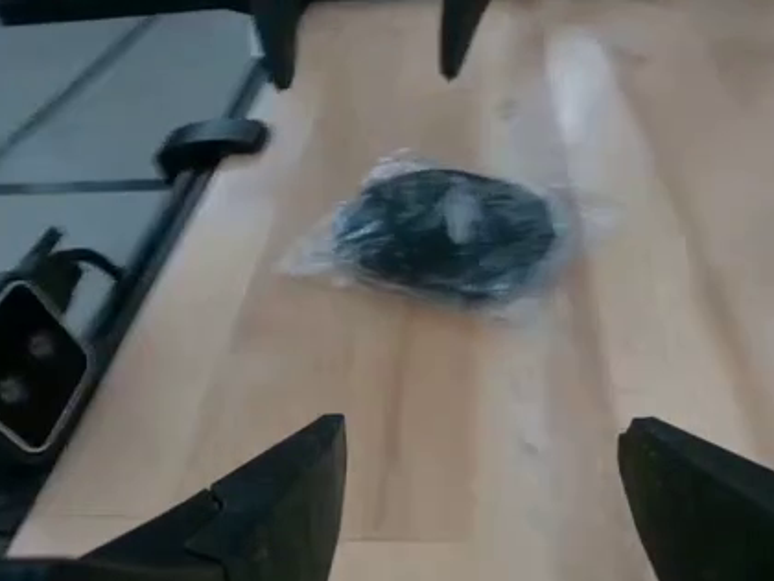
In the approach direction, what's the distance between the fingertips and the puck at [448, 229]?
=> roughly 14.5 cm
